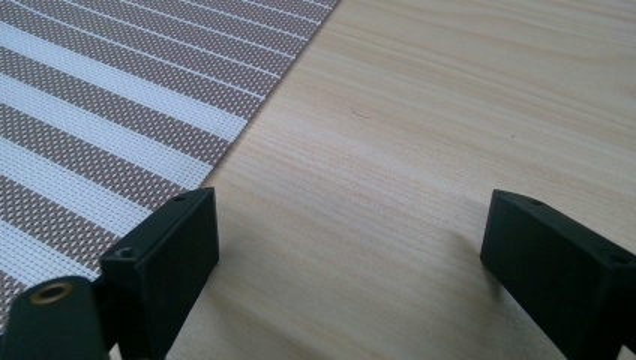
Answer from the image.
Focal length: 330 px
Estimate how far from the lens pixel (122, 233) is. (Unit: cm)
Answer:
Estimated at 10.6cm.
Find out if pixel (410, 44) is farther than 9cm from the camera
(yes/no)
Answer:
Yes
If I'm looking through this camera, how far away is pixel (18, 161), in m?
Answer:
Pixel (18, 161) sits about 0.119m away.
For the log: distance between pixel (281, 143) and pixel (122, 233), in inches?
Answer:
My estimate is 2.4in.
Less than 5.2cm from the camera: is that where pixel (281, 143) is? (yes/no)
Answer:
No
